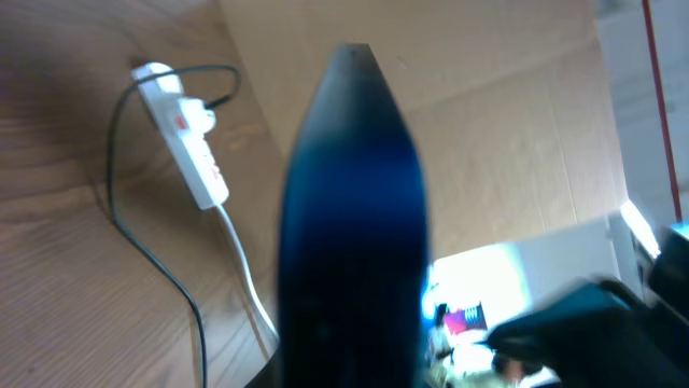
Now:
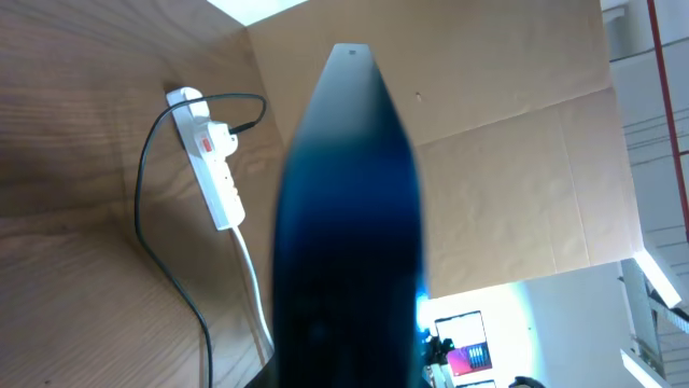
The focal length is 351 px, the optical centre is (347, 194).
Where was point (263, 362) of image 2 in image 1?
[258, 337]
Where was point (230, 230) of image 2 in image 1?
[215, 208]
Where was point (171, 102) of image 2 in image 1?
[137, 79]
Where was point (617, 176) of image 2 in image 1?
[603, 132]
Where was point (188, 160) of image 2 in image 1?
[163, 139]
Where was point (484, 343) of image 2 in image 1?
[479, 305]
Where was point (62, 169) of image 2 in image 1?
[22, 155]
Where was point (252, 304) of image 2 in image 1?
[242, 279]
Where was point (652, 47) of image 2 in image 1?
[639, 2]
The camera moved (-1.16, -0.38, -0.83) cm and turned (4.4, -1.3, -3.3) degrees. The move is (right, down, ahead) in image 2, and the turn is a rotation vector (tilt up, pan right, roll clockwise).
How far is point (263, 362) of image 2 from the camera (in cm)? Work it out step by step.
Match in image 1: (258, 337)
Lens distortion: small
With the camera's turn undone = (258, 337) rotated by (-4.4, 1.3, 3.3) degrees = (254, 363)
Parallax in x = 254 - 263 = -9 px, too small to triangulate
Depth by eye ≈ 53.3 cm
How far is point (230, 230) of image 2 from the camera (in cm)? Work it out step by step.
Match in image 1: (215, 208)
Lens distortion: small
With the camera's turn undone = (215, 208) rotated by (-4.4, 1.3, 3.3) degrees = (222, 227)
Parallax in x = 222 - 230 = -8 px, too small to triangulate
Depth by eye ≈ 54.4 cm
